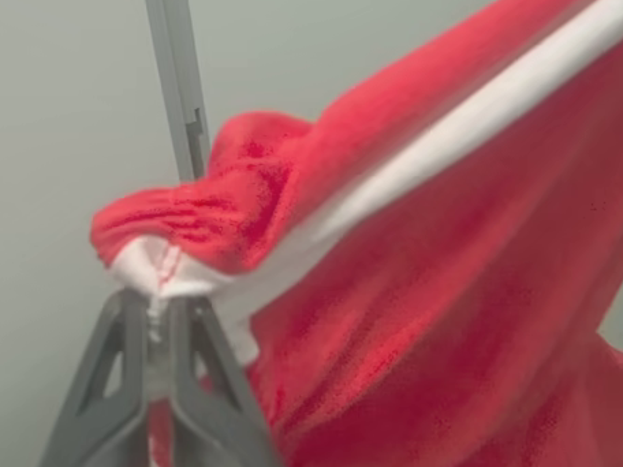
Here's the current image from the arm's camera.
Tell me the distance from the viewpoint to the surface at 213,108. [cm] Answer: Depth: 89.2 cm.
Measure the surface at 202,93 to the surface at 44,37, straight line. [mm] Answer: Around 244 mm, point to point.
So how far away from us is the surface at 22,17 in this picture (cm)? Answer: Its depth is about 65.2 cm.
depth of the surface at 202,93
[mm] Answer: 878 mm.
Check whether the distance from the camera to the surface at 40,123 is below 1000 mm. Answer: Yes.
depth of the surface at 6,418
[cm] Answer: It's roughly 73.3 cm from the lens.
